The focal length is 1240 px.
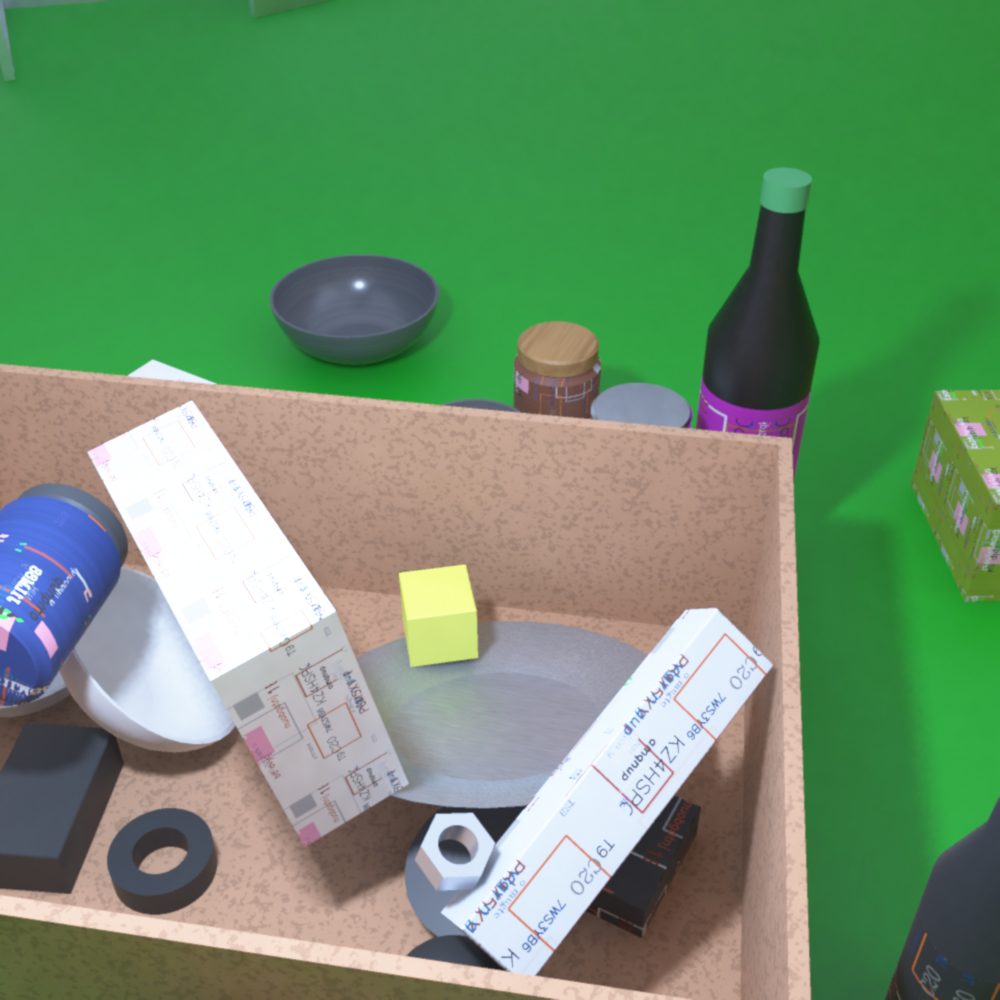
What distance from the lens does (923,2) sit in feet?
6.662

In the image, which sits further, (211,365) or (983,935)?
(211,365)

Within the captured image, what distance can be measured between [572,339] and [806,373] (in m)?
0.195

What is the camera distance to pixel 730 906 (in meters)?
0.713

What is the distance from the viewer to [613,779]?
61.5cm

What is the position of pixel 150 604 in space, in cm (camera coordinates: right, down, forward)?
(-23.7, 7.1, 84.3)

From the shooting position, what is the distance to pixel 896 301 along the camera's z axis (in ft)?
4.148

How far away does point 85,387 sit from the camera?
2.769 ft

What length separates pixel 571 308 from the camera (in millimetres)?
1253

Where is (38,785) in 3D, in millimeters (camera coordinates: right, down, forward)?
(-273, 169, 737)

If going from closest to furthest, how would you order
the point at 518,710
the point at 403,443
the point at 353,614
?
the point at 518,710 → the point at 403,443 → the point at 353,614

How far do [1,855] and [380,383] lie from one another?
56.7cm

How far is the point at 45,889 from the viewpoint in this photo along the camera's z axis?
718 mm

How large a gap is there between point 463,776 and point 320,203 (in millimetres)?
907

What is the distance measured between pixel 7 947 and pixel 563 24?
1.716 meters

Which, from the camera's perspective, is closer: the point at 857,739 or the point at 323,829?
the point at 323,829

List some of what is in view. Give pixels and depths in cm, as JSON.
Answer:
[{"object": "jar", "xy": [51, 581], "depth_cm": 66.3}]

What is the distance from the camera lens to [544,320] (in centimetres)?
123.4
